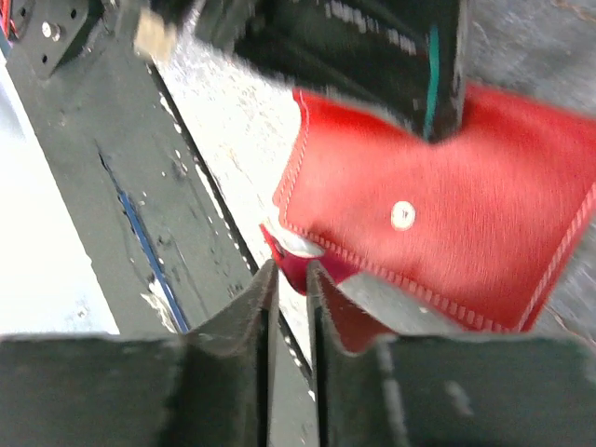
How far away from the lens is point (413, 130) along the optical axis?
0.397 ft

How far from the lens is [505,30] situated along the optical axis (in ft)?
0.417

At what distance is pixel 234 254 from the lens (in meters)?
0.191

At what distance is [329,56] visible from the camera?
101mm

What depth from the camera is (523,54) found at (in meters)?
0.125

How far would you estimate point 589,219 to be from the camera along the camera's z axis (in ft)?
0.359

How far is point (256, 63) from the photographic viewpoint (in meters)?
0.091

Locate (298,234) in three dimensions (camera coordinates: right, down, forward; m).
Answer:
(0.001, 0.004, 0.164)

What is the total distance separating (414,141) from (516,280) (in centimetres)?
5.7

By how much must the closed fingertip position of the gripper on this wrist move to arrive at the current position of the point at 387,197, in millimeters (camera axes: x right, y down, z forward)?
(36, -28, -14)

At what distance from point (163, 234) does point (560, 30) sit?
0.203 meters

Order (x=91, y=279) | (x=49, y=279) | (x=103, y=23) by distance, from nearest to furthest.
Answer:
1. (x=103, y=23)
2. (x=91, y=279)
3. (x=49, y=279)

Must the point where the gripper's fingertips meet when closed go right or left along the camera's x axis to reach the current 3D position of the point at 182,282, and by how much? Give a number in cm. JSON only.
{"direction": "left", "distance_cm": 6.4}

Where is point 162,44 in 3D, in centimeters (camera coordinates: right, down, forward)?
(-2.6, -3.5, 6.9)

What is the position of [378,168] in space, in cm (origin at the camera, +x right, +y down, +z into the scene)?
(3.1, -2.1, 13.7)

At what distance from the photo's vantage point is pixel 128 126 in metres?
0.219

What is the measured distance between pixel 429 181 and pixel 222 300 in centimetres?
12.5

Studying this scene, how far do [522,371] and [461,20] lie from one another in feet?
0.287

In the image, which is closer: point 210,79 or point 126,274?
point 210,79

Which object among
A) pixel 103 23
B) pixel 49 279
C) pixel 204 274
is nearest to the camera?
pixel 204 274

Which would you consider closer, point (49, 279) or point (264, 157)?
point (264, 157)

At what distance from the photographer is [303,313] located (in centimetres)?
17.6

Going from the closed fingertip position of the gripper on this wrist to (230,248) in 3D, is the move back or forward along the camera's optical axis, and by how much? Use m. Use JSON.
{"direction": "forward", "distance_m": 0.043}

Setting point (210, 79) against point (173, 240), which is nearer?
point (210, 79)

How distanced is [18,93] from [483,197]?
0.322 m

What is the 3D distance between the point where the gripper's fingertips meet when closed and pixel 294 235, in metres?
0.023
